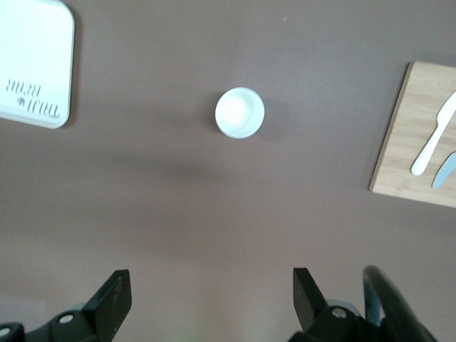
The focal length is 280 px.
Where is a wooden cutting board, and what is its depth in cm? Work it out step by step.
Pixel: (429, 83)
Endpoints: (412, 198), (437, 65)
Size in the image = √((437 − 412)² + (198 − 65)²) = 135 px
Real size ≈ 24.1 cm
Depth = focal length × real size / size in the image = 280 × 24.1 / 135 = 50.0 cm
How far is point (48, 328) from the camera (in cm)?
9.9
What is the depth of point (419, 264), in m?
0.571
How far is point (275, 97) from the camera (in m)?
0.503
